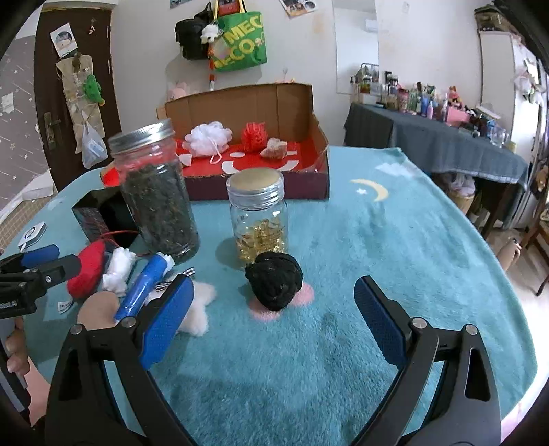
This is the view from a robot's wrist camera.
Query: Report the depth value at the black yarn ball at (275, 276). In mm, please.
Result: 134 millimeters.
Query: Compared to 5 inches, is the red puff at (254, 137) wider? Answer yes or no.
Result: No.
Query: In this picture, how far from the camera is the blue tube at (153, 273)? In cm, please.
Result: 15.0 centimeters.
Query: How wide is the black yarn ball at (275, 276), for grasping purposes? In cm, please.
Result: 3.8 centimeters.
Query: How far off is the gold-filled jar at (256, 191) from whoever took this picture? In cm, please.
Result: 13.4 centimeters.
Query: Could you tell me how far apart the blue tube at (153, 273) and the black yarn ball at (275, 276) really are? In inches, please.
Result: 4.0 inches.
